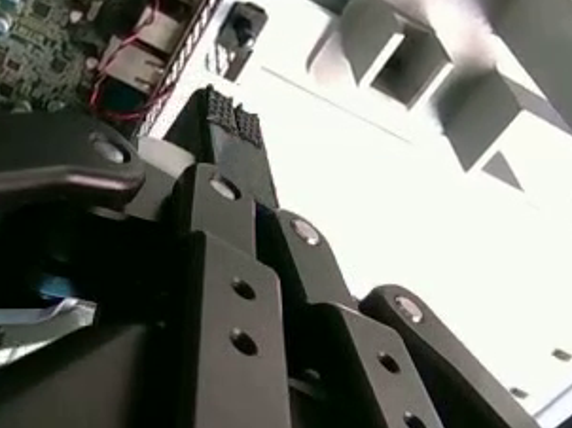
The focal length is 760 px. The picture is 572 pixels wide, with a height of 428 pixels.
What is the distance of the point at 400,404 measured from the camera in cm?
9.7

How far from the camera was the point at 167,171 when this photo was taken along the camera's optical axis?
13.6cm

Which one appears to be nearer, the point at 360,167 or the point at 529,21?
the point at 529,21

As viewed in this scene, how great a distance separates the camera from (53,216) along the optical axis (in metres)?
0.110

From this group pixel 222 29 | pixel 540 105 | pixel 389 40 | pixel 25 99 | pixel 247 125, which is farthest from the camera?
pixel 540 105

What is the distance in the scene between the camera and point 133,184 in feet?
0.381

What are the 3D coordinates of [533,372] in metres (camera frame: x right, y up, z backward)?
(0.158, -0.104, -0.513)

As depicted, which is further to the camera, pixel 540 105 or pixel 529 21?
pixel 540 105

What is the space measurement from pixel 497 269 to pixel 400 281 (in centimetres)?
5.5

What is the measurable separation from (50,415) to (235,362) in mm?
22

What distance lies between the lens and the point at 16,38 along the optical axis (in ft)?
1.096

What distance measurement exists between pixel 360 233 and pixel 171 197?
31.6 cm

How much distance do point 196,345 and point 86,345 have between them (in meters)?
0.013

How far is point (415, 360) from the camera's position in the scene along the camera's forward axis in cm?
12.3

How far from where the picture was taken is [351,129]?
39.8cm

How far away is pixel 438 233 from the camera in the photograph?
44.2 cm

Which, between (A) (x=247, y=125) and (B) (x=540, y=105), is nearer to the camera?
(A) (x=247, y=125)

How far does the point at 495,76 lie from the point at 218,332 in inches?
12.61

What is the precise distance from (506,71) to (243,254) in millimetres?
304

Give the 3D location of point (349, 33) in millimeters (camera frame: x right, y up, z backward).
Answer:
(28, 83, -365)

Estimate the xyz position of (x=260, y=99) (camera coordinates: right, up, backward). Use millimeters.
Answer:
(-14, 56, -383)

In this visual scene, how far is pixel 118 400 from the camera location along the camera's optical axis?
7.8cm

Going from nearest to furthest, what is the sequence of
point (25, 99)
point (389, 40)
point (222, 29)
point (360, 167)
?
1. point (222, 29)
2. point (389, 40)
3. point (25, 99)
4. point (360, 167)
